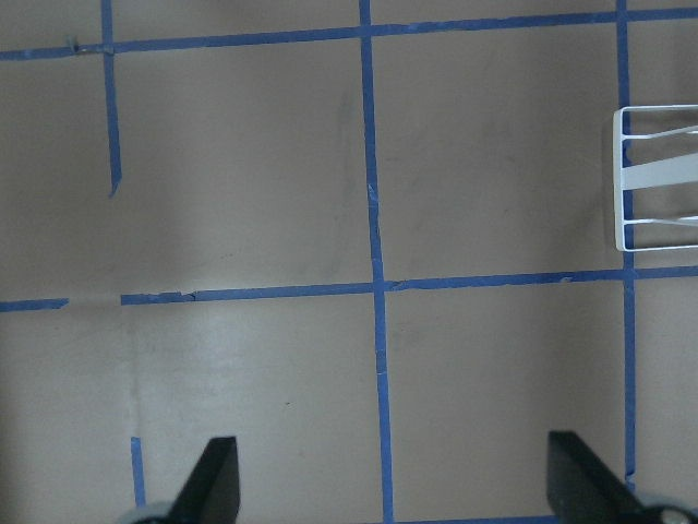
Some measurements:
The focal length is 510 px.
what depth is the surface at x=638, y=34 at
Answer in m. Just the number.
0.467

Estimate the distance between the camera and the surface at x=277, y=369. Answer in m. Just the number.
0.495

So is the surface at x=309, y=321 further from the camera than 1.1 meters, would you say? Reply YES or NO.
NO

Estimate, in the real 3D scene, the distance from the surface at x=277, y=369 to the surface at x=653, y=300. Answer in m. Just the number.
0.368

